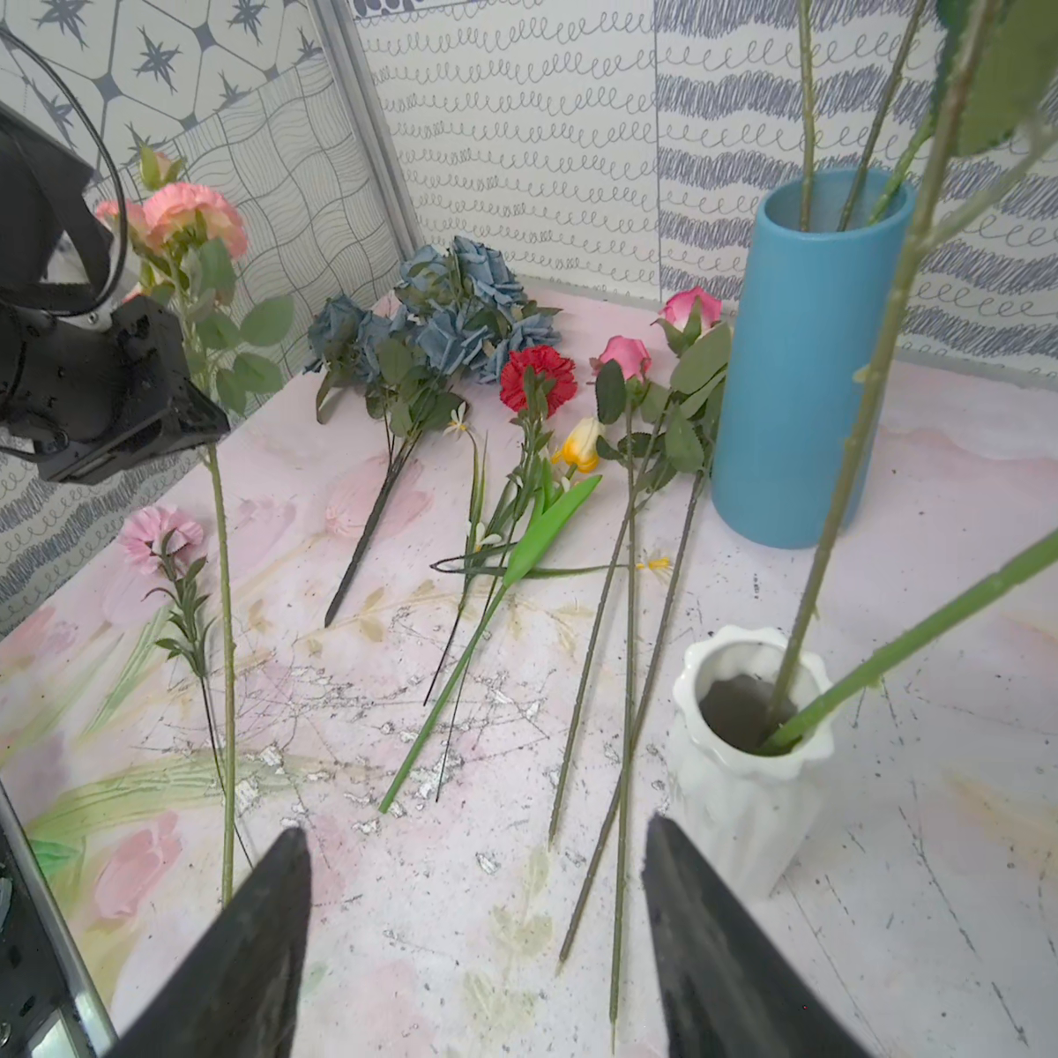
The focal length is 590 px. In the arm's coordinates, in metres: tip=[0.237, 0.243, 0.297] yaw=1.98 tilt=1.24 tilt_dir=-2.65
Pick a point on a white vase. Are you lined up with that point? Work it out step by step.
White vase: pixel (746, 760)
Spot straight below the gripper: (608, 1039)
Offset right in the picture ≈ 0.065 m
Offset up in the picture ≈ 0.049 m
Picture right, in the arm's axes = (cos(yaw), sin(yaw)) = (cos(1.98), sin(1.98)) = (-0.398, 0.917)
Picture up, in the arm's axes = (-sin(yaw), cos(yaw)) = (-0.917, -0.398)
Move = offset right * picture right + offset up * picture up = 0.065 * (-0.398, 0.917) + 0.049 * (-0.917, -0.398) = (-0.071, 0.040) m
Target = tip + move = (0.237, 0.243) + (-0.071, 0.040) = (0.166, 0.283) m
Length of the move = sqrt((-0.071)^2 + 0.040^2) = 0.081 m
Lined up (within 0.02 m)? 0.081 >= 0.02, so no
